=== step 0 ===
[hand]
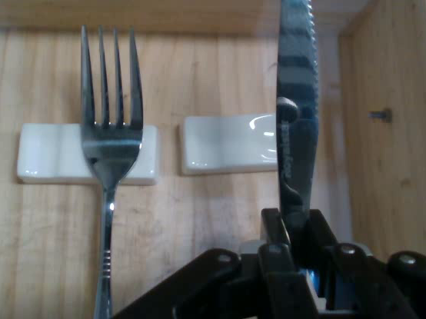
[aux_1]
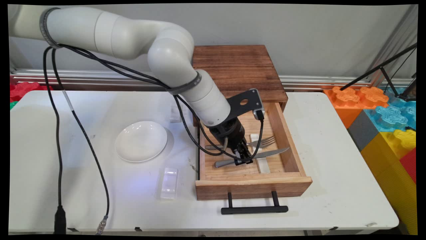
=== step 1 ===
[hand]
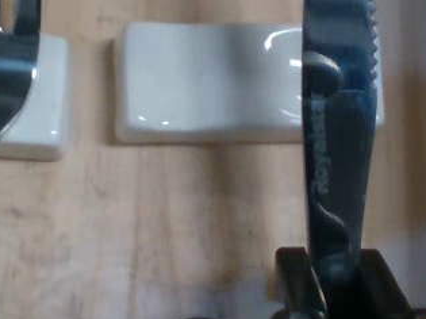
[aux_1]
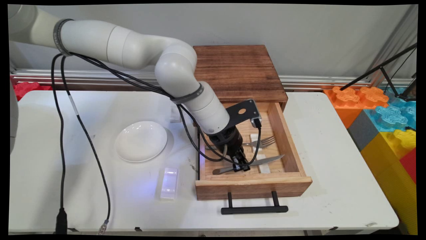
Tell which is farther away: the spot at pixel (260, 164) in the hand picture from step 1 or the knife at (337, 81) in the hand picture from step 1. spot at pixel (260, 164) in the hand picture from step 1
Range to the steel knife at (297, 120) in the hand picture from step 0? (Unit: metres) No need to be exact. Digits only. 0.17
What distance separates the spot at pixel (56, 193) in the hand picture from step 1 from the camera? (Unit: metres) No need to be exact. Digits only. 0.23
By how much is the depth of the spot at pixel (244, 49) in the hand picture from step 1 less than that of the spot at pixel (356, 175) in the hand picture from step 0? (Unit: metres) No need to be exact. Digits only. 0.05
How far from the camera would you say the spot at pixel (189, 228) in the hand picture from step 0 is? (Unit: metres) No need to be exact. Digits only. 0.26
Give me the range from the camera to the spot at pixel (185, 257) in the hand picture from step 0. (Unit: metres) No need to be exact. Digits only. 0.26
